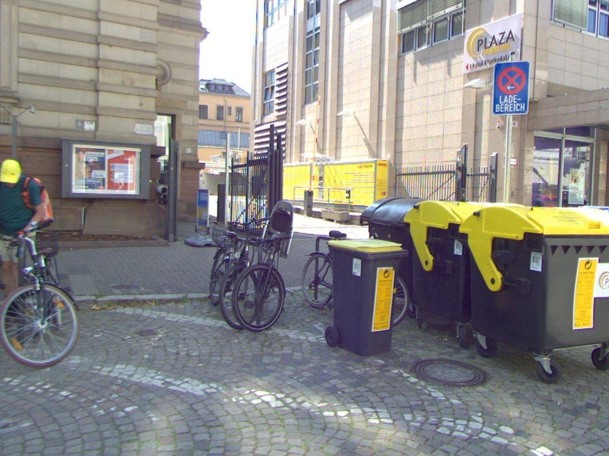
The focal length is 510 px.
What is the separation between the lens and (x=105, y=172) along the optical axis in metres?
10.9

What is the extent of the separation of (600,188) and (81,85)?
17.3 meters

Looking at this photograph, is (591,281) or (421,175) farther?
(421,175)

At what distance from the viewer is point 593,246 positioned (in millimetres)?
4417

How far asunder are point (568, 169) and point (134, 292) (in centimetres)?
1601

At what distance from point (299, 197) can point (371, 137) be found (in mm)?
5914

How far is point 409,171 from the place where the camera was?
1951cm

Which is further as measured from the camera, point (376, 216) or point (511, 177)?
point (511, 177)

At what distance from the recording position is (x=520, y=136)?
15986mm

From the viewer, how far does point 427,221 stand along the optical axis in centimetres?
552

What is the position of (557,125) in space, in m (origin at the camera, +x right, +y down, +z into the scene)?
(9.11, -3.55, 17.97)

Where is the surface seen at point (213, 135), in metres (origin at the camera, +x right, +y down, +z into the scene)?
(-12.13, -11.93, 67.32)

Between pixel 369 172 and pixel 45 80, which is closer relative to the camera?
pixel 45 80

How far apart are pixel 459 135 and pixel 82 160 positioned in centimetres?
1210

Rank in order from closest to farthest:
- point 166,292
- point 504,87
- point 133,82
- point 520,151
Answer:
point 504,87 < point 166,292 < point 133,82 < point 520,151

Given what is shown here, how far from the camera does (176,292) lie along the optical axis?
693cm

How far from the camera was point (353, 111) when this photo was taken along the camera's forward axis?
898 inches

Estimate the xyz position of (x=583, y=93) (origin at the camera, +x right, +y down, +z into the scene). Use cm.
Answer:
(793, -368, 1417)

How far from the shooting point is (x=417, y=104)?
19.1m

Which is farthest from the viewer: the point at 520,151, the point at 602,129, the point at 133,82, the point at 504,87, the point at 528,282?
the point at 602,129

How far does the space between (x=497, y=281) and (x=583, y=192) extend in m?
16.0

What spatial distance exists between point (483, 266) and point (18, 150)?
956 cm

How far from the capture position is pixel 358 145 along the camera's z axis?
73.8 ft
